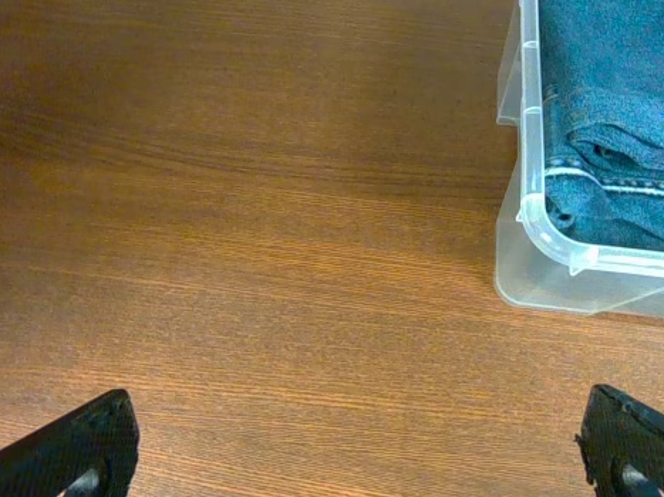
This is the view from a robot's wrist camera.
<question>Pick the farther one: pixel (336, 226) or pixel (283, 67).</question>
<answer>Pixel (283, 67).</answer>
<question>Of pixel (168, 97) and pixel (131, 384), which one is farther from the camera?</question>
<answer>Pixel (168, 97).</answer>
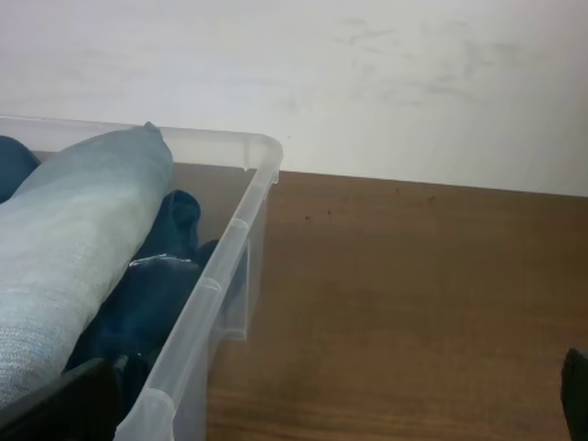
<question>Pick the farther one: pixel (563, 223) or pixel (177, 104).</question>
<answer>Pixel (177, 104).</answer>
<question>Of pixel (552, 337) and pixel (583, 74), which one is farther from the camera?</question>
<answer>Pixel (583, 74).</answer>
